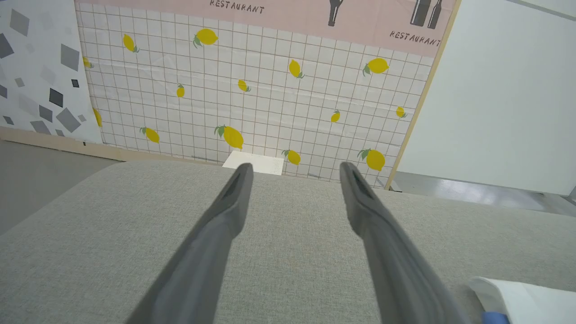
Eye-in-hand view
delta depth the lemon-patterned wall near column 270, row 89 vs the spot at pixel column 274, row 269?
=> 22.6 inches
Let me know the depth of the spot at pixel column 281, row 120.
=> 33.2 inches
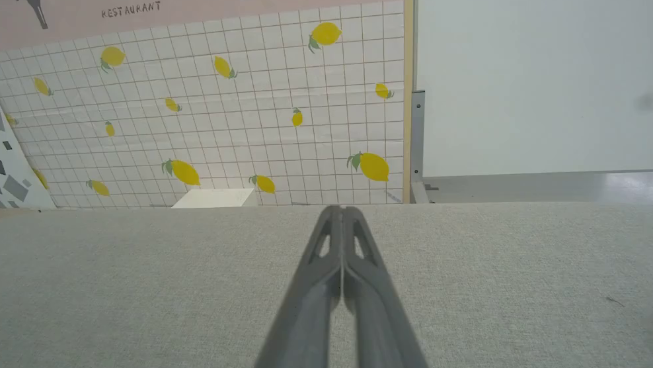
Let me know the depth of the spot at pixel column 320, row 167.
=> 36.1 inches
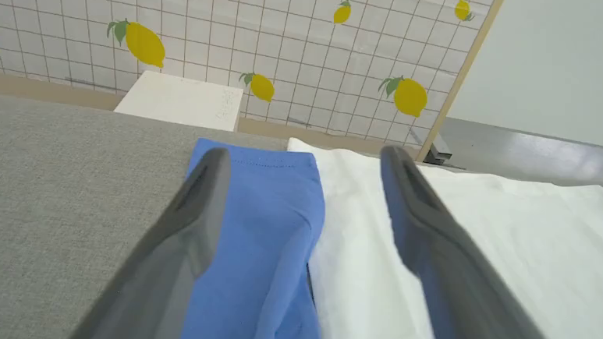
Let me know the depth of the spot at pixel column 122, row 20.
=> 28.6 inches
